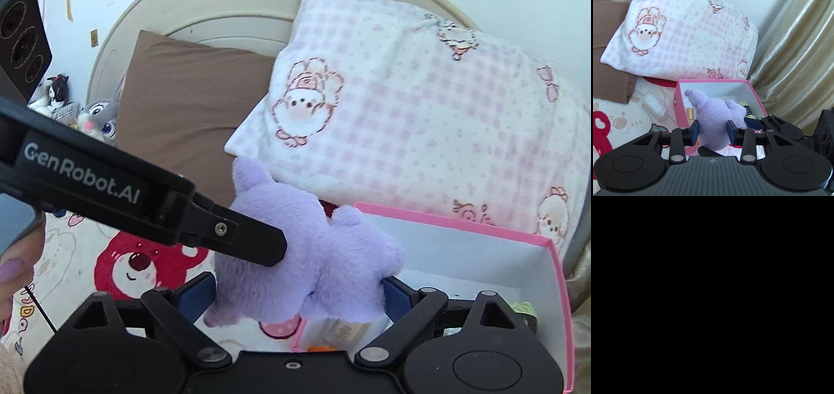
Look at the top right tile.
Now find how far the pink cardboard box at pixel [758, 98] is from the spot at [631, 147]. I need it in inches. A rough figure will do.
18in
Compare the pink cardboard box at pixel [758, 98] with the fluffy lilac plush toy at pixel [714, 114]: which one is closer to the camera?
The fluffy lilac plush toy
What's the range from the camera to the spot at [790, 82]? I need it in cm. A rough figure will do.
64cm
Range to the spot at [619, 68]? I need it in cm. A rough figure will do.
27cm
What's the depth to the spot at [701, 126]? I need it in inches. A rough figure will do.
6in
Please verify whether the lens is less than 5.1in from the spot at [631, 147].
Yes
